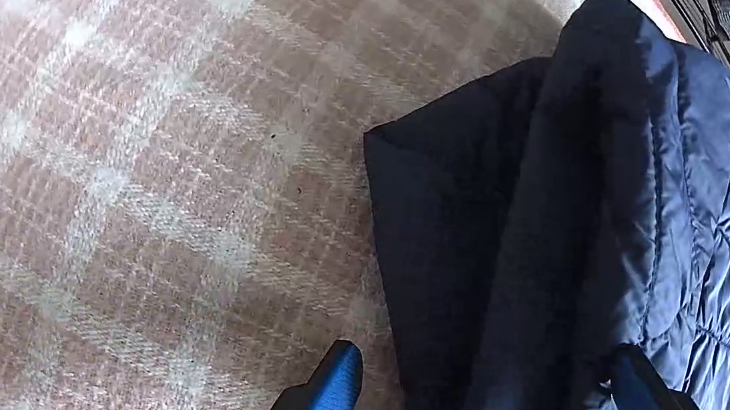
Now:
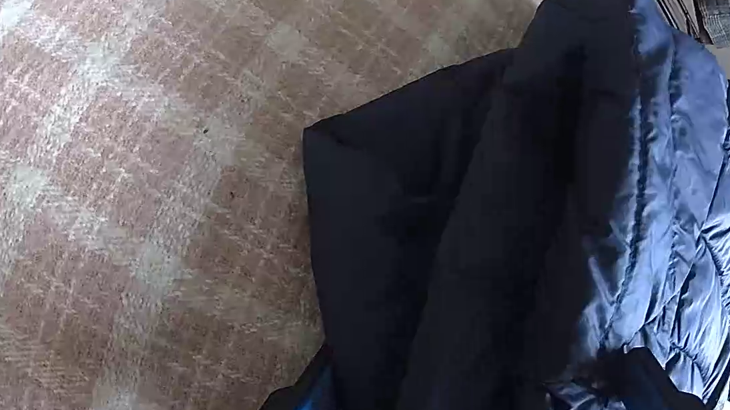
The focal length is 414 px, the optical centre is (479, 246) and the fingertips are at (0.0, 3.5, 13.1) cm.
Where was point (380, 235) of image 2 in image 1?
[435, 224]
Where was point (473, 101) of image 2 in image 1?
[507, 108]
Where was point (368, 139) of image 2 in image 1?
[419, 141]
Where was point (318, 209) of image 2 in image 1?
[375, 199]
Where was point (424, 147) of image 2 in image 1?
[468, 149]
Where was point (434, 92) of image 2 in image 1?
[473, 100]
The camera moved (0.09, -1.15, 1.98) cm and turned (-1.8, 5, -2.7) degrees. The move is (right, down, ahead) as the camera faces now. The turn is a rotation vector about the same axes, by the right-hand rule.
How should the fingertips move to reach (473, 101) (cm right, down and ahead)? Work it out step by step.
Match in image 1: (507, 108)
Lens distortion: too large to triangulate
Depth ≈ 13.1 cm
Right of the camera ≈ -0.2 cm
Down from the camera ≈ -4.8 cm
From the fingertips = (right, down, depth) - fingertips = (-0.2, -4.8, 13.1) - (0.0, 3.5, 13.1) = (-0.2, -8.3, 0.0) cm
Between the fingers? no
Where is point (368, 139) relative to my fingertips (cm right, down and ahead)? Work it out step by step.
Match in image 1: (419, 141)
Lens distortion: too large to triangulate
Depth ≈ 12.5 cm
Right of the camera ≈ -3.5 cm
Down from the camera ≈ -3.4 cm
From the fingertips = (right, down, depth) - fingertips = (-3.5, -3.4, 12.5) - (0.0, 3.5, 13.1) = (-3.5, -6.9, -0.6) cm
Between the fingers? no
